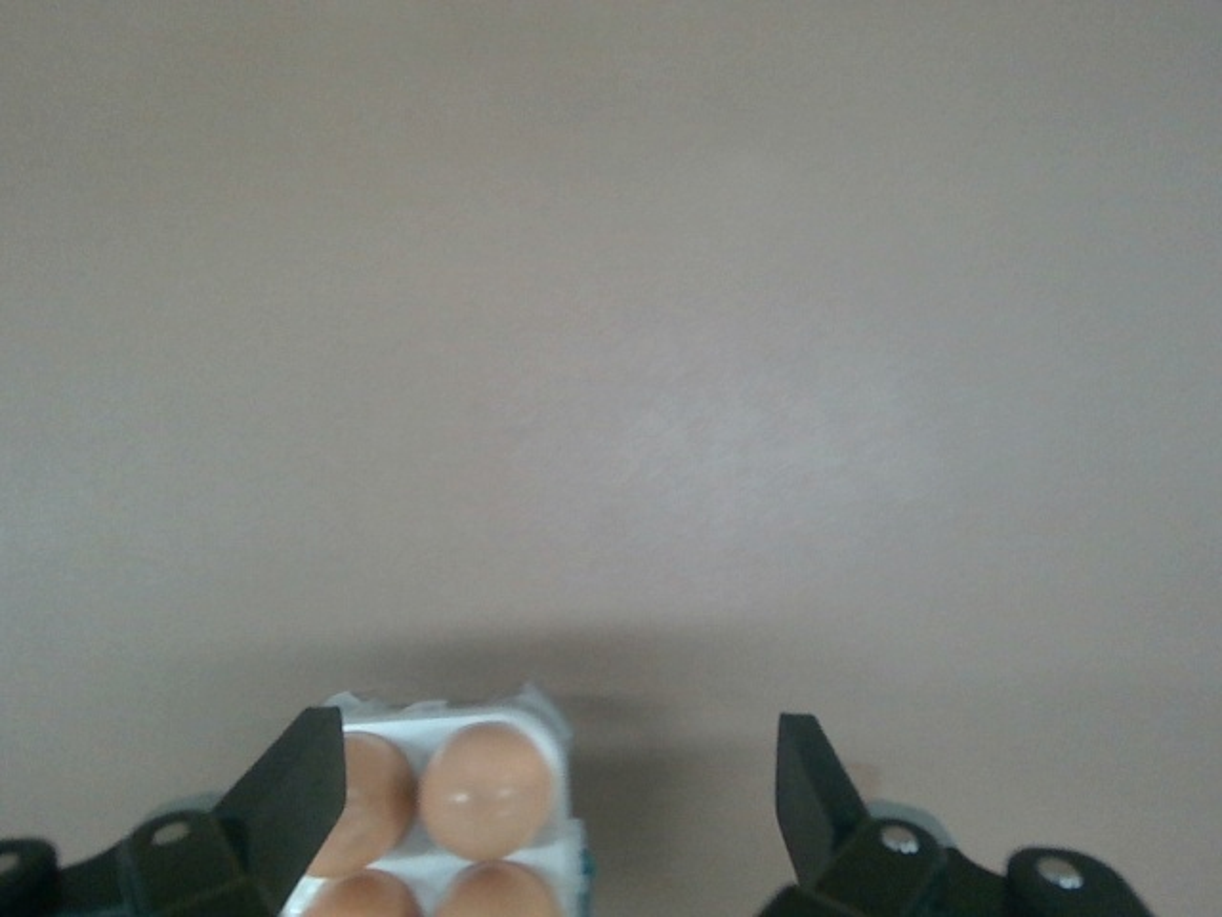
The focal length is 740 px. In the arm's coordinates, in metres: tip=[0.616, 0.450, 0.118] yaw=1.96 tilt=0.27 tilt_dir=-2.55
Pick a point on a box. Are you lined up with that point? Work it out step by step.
Box: pixel (545, 723)
Where the gripper would land: (603, 663)
Error right in the image ≈ -0.019 m
Error up in the image ≈ -0.018 m
Image right, in the arm's axes = (cos(yaw), sin(yaw)) = (cos(1.96), sin(1.96)) = (-0.379, 0.925)
Image up, in the arm's axes = (-sin(yaw), cos(yaw)) = (-0.925, -0.379)
Move = error right * image right + error up * image up = -0.019 * (-0.379, 0.925) + (-0.018) * (-0.925, -0.379) = (0.024, -0.011) m
Target = tip + move = (0.616, 0.450) + (0.024, -0.011) = (0.640, 0.439) m
Distance to move = sqrt(0.024^2 + (-0.011)^2) = 0.026 m
Lined up (within 0.02 m)? 0.026 >= 0.02, so no
